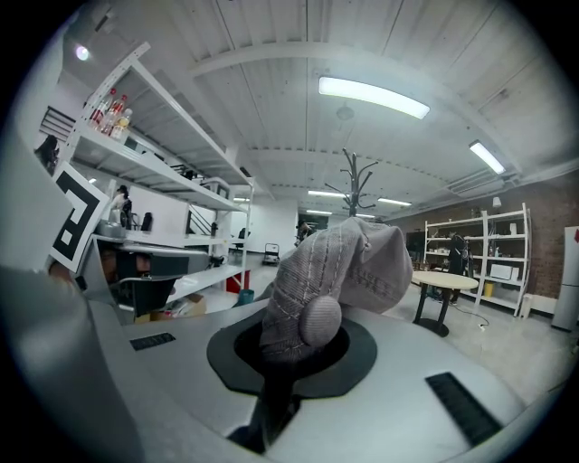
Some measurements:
The rack at 355,185 is how far from the camera?
80.8 cm
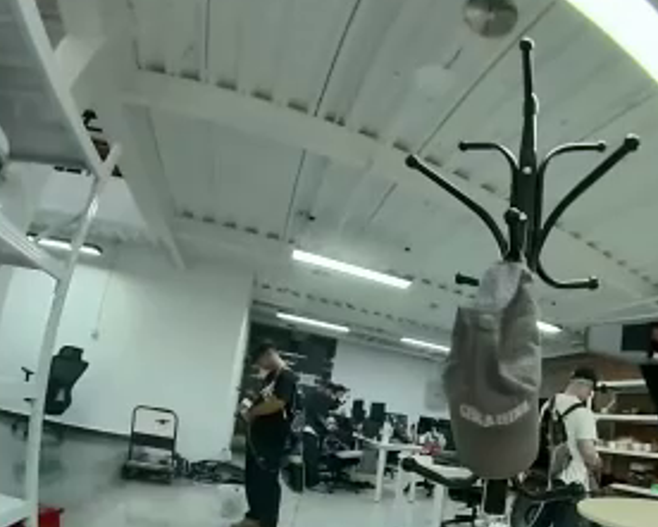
Pixel 280,96 is how far from the camera?
238.3 cm
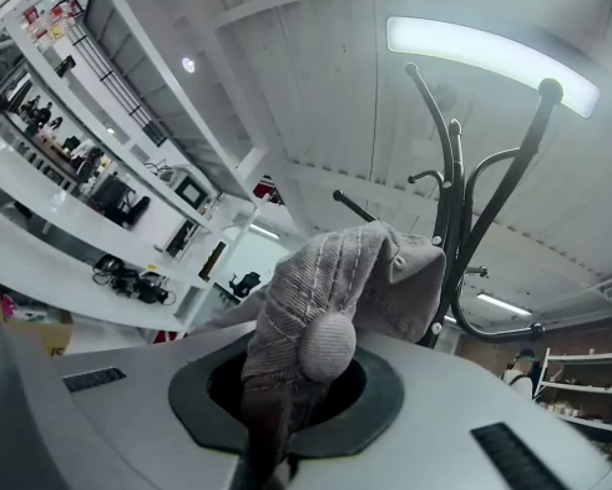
Pixel 272,141 is how far from the camera?
205.6 cm
